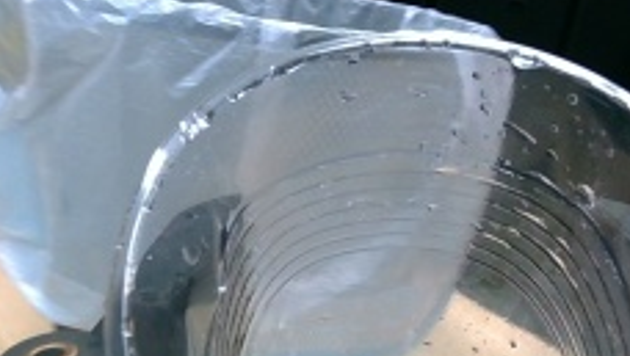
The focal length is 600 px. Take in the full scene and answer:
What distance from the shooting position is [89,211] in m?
0.219

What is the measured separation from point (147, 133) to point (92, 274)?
0.200ft

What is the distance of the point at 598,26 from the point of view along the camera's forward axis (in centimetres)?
167.8

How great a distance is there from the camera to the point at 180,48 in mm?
197

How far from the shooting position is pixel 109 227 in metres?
0.219

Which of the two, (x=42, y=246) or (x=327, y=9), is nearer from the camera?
(x=42, y=246)

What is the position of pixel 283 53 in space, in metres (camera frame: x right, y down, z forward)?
(-0.010, -0.042, 0.204)

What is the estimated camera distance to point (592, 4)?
5.275 ft

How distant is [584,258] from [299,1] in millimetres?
331

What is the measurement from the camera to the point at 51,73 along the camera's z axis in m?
0.207

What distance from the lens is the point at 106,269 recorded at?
8.82 inches

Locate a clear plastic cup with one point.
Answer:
[449, 324]

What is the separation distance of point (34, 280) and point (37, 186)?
39 mm

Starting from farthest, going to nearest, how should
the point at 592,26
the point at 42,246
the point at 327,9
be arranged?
the point at 592,26
the point at 327,9
the point at 42,246

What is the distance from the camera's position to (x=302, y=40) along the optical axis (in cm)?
20.5

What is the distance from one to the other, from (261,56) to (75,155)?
0.073m

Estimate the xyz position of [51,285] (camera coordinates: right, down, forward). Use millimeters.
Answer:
(-100, 41, 234)

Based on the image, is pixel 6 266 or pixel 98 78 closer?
pixel 98 78
